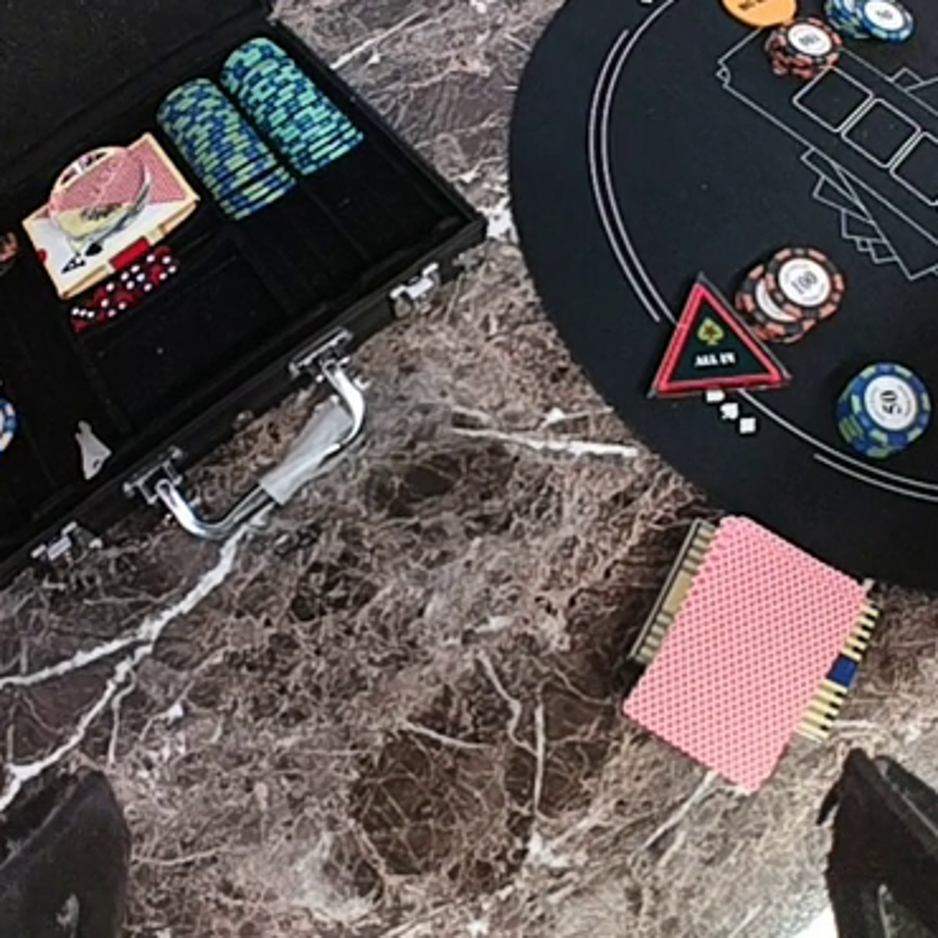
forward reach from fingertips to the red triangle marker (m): 0.309
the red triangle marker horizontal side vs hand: right
